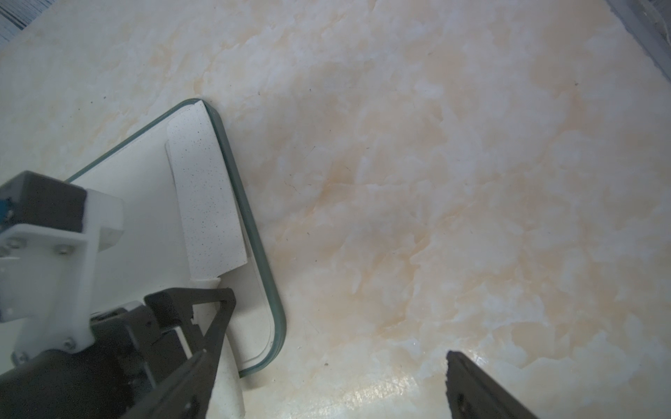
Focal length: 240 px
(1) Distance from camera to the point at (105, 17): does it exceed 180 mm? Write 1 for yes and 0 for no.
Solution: 1
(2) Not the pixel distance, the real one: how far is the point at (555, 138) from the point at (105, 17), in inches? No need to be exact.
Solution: 22 in
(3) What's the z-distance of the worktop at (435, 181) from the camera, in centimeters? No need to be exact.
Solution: 20 cm
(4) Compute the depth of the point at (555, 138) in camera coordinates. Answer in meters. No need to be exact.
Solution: 0.18 m
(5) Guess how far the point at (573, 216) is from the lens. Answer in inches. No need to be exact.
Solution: 7 in
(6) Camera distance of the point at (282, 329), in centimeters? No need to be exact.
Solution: 21 cm
